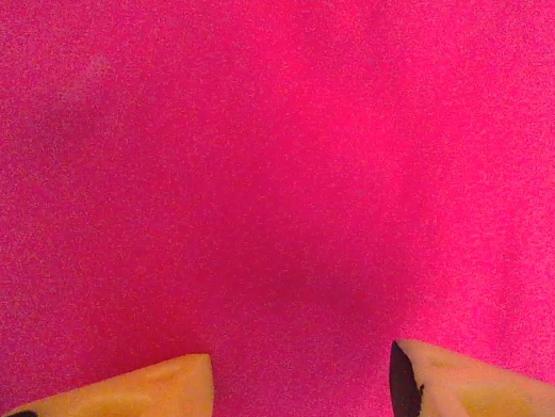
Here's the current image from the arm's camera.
The distance between the lens and the point at (x=552, y=21) is 9 cm.
The distance separating the point at (x=342, y=364) and the point at (x=216, y=21) is roughly 9 cm.
From the lens, the point at (x=180, y=263) is about 10 cm away.
In camera coordinates, the point at (x=216, y=21) has a depth of 8 cm.
The range from the camera to the point at (x=145, y=234) is 9 cm.
The vector from the point at (x=145, y=234) to the point at (x=180, y=263) has a length of 1 cm.
As far as I can tell, the point at (x=202, y=210) is 9 cm from the camera.
Measured from the camera, the point at (x=342, y=364) is 11 cm away.
